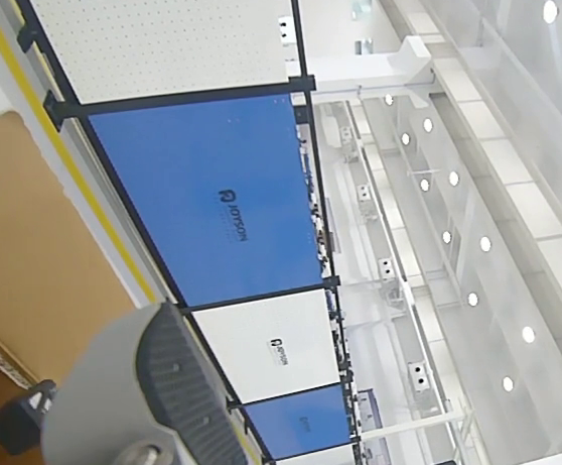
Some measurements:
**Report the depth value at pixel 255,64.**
2.46 meters

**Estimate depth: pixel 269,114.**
2.61 meters

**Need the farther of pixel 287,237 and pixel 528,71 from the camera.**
pixel 528,71

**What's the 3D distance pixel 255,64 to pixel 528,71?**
6.33 meters

